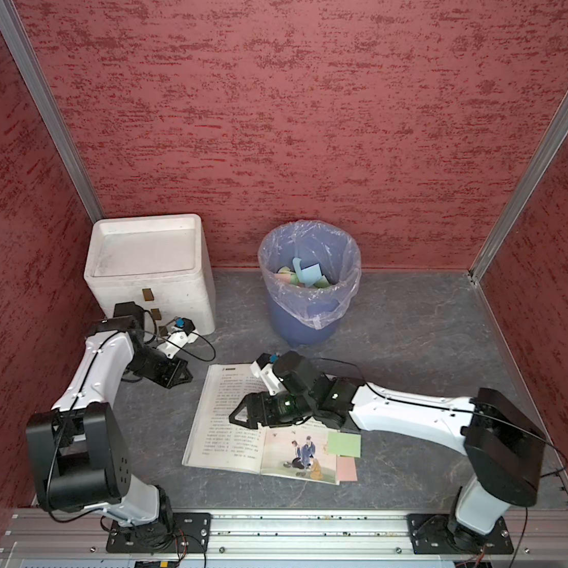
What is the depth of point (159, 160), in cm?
97.0
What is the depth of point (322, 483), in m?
0.814
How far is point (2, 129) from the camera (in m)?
0.736
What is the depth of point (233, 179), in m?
1.006
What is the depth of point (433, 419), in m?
0.500
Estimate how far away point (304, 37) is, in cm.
75.3
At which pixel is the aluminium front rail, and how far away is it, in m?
(230, 532), 0.768 m
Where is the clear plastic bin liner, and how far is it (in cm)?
(328, 249), 99.2 cm
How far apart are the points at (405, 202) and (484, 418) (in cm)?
71.7
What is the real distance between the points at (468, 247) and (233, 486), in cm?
99.8
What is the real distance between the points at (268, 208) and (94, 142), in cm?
47.6
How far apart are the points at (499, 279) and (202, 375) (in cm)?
94.3
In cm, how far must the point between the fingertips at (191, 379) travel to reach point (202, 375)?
14.0
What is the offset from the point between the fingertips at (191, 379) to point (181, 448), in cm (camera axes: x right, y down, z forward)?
-2.7, 16.1, 1.3
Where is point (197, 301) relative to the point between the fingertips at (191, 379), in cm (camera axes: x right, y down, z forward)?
-0.8, -18.2, 9.1
